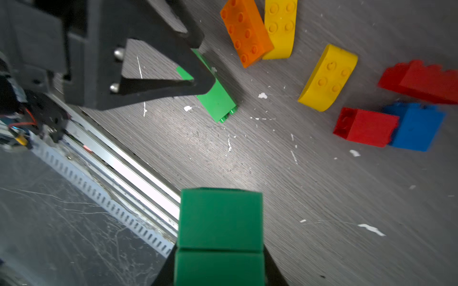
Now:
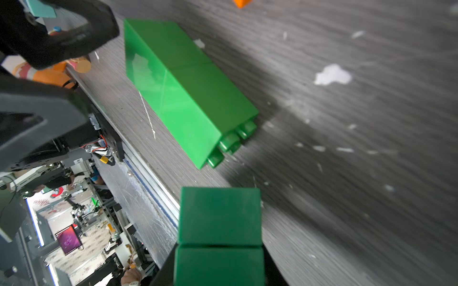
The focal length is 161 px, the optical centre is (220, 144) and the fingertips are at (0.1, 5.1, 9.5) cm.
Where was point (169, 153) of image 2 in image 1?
[161, 130]
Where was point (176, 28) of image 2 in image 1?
[205, 58]
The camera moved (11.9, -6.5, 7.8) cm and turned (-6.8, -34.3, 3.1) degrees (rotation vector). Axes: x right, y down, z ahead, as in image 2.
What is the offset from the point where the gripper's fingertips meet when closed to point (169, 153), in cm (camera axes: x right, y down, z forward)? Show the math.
Match in image 1: (161, 130)
Lens distortion: small
With the camera's turn undone = (161, 130) rotated by (6.8, 34.3, -3.1) degrees = (259, 111)
Parallax in x = 259 - 169 = 90 px
Pixels from centre = 259 - 220 = 39 px
Depth = (focal length * move right - pixels from centre * move ahead) / parallax = (161 * 11.9 - 39 * 7.8) / 90 = (1915.9 - 304.2) / 90 = 1611.7 / 90 = 17.9 cm
Right of the camera = (x - centre x) * depth / focal length = (169 - 220) * 17.9 / 161 = -5.7 cm
Down from the camera = (y - centre y) * depth / focal length = (153 - 144) * 17.9 / 161 = 1.0 cm
Offset = (right, down, depth) - fingertips = (-5.7, 1.0, 17.9) - (0.1, 5.1, 9.5) = (-5.8, -4.1, 8.4) cm
Between the fingers? no
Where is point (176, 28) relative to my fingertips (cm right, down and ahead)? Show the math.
Match in image 1: (205, 58)
Lens distortion: small
With the camera's turn undone = (205, 58) rotated by (6.8, 34.3, -3.1) degrees = (306, 15)
Parallax in x = 306 - 176 = 130 px
Pixels from centre = 306 - 220 = 86 px
Depth = (focal length * move right - pixels from centre * move ahead) / parallax = (161 * 11.9 - 86 * 7.8) / 130 = (1915.9 - 670.8) / 130 = 1245.1 / 130 = 9.6 cm
Right of the camera: about -2.7 cm
Down from the camera: about -6.5 cm
Offset = (right, down, depth) - fingertips = (-2.7, -6.5, 9.6) - (0.1, 5.1, 9.5) = (-2.8, -11.6, 0.1) cm
Between the fingers? no
